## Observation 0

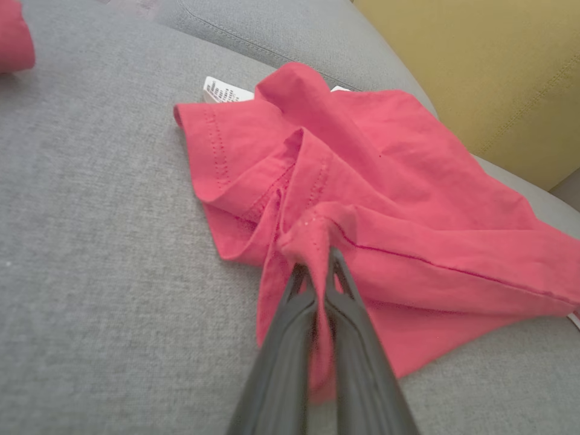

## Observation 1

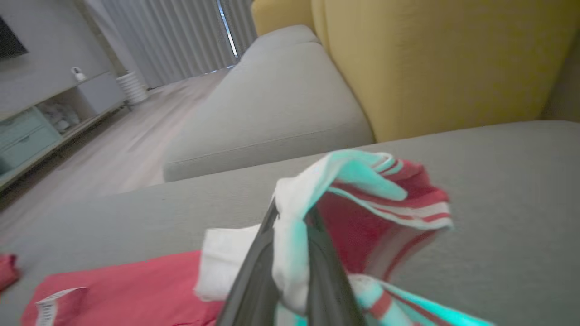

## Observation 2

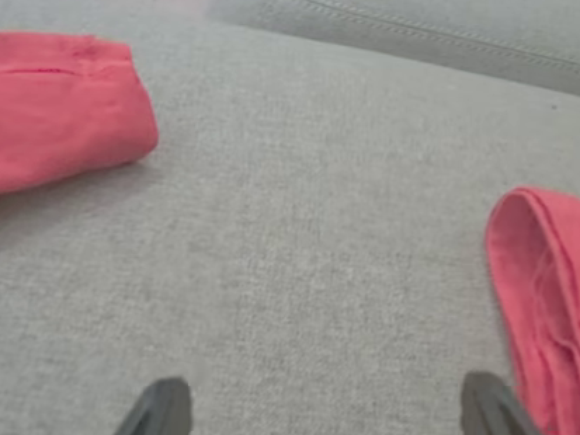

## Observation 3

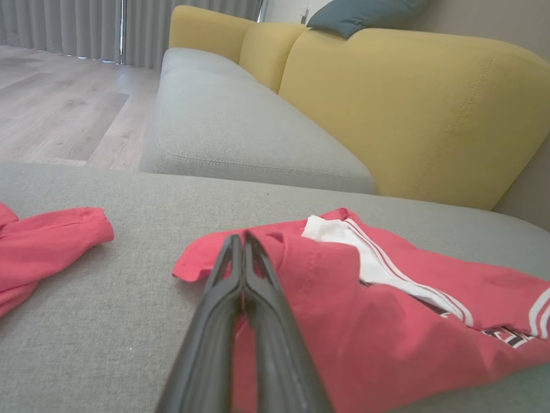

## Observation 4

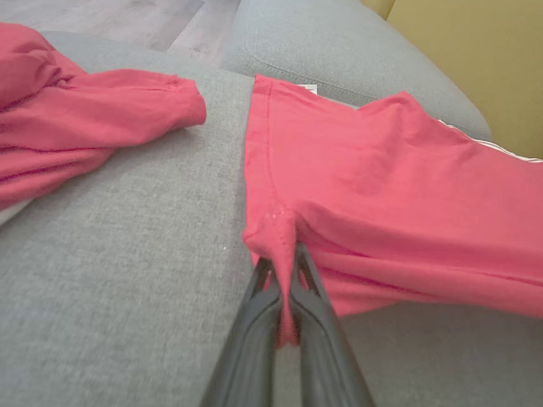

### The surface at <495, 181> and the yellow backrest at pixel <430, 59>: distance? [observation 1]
9.0 inches

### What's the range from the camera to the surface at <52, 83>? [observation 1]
83.7 inches

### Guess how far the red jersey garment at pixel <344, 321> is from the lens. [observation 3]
5.7 inches

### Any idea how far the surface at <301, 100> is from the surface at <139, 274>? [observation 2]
5.4 inches

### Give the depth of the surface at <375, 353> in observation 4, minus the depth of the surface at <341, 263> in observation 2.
-3.1 inches

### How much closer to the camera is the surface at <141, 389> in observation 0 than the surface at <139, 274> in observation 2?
4.3 inches

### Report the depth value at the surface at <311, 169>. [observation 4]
7.6 inches

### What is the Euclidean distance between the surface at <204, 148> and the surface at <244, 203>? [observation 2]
1.4 inches

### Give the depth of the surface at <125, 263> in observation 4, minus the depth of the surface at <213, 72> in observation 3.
-48.5 inches

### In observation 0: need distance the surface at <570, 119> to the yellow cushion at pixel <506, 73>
5.8 inches

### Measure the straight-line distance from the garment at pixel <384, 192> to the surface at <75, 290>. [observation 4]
6.5 inches

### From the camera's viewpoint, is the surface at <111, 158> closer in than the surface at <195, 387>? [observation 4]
no

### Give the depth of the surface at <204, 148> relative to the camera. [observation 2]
10.1 inches

